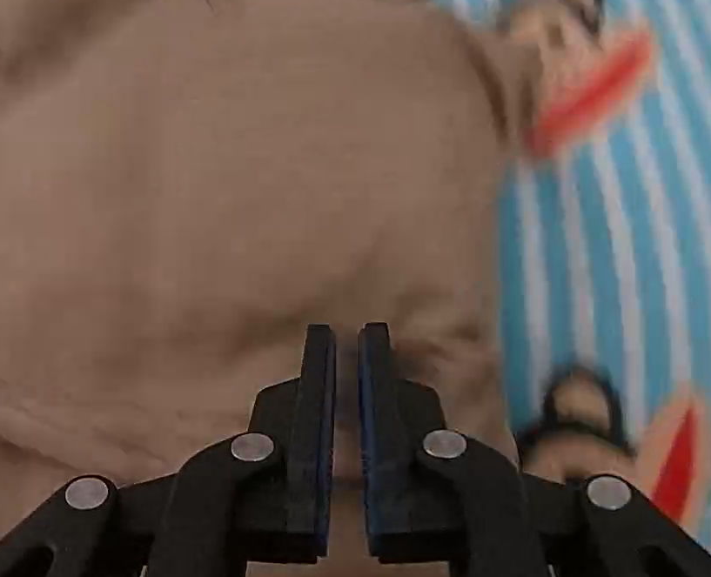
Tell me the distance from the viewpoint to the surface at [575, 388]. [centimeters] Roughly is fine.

15

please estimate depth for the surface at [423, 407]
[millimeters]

94

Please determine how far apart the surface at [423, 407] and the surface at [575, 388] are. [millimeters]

80

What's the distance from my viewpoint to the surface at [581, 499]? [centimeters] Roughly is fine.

7

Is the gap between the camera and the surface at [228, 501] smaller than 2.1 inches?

No

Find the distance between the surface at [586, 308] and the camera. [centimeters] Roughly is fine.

16

